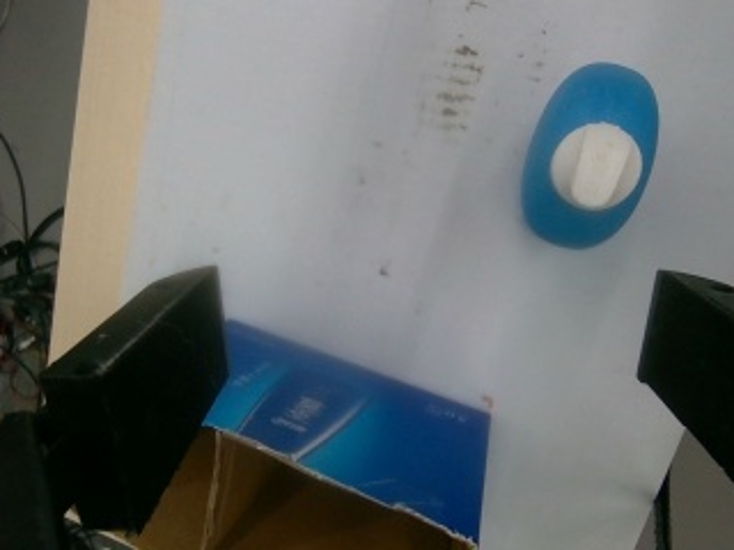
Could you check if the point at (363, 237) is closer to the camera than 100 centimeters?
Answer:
Yes.
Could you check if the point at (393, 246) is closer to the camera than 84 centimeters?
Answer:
Yes.
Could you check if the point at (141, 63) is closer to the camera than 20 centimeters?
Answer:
No.
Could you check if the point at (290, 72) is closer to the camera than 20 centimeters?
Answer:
No.
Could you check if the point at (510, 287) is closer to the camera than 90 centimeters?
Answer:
Yes.
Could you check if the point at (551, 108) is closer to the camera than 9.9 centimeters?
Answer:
No.
